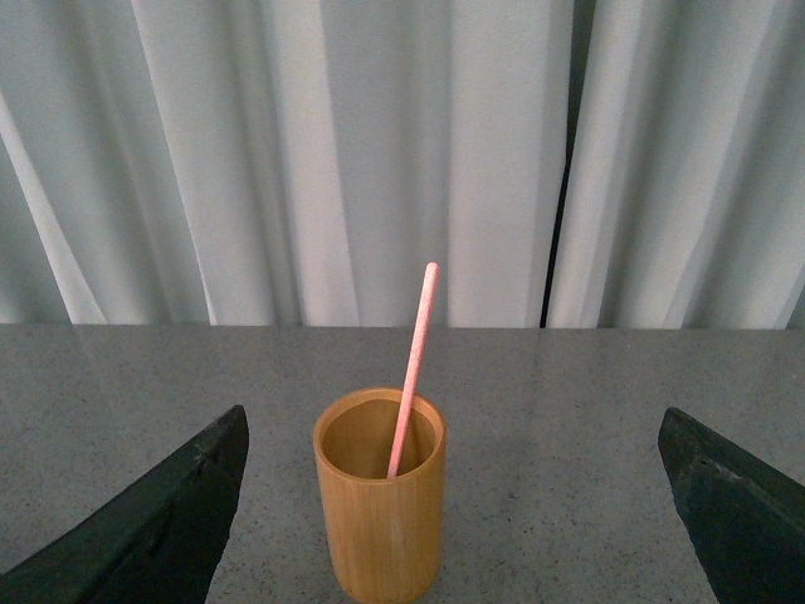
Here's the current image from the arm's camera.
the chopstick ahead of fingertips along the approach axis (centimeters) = 18.6
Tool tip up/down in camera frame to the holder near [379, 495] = down
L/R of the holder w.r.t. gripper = left
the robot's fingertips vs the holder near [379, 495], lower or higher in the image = higher
